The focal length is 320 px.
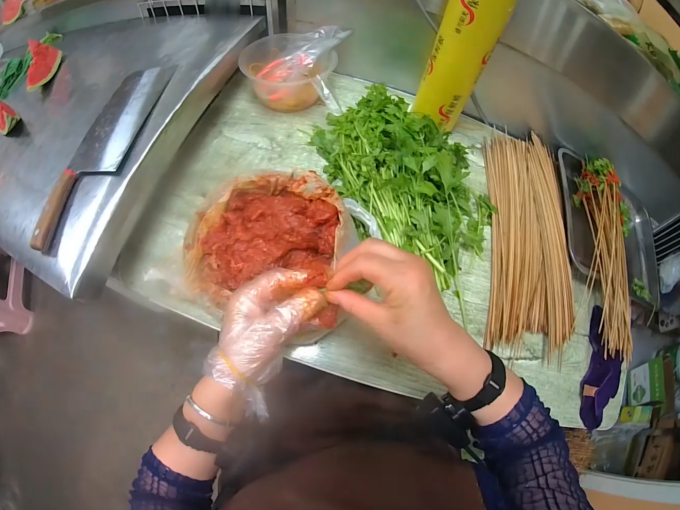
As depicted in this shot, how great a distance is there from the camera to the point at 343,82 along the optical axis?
0.57 meters

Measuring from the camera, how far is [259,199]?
1.274ft

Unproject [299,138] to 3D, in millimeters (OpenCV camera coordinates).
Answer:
(-65, -197, 506)

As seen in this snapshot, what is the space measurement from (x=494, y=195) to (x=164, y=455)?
606 mm

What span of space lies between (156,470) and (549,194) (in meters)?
0.73

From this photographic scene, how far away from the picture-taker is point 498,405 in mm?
254

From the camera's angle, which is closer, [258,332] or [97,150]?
[258,332]

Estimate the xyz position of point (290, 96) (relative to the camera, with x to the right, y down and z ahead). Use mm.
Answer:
(-80, -274, 489)

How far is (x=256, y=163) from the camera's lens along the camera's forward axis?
1.573 ft

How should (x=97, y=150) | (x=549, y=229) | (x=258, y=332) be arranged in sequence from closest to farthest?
(x=258, y=332) → (x=97, y=150) → (x=549, y=229)

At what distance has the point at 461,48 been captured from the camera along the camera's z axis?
36.3cm

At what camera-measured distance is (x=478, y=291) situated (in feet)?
1.47

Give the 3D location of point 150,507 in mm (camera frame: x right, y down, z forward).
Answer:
(-185, 261, 199)

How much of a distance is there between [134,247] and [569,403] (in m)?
0.78

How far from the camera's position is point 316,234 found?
37.6 cm

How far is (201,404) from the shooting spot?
0.25 m

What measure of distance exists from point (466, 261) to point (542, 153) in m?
0.32

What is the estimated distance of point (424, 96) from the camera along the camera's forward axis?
491 mm

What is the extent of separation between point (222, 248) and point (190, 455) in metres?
0.24

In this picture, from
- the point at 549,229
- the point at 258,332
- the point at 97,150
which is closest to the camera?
the point at 258,332

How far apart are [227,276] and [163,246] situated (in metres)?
0.14

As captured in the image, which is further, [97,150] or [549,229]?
[549,229]

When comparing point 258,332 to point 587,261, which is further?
point 587,261
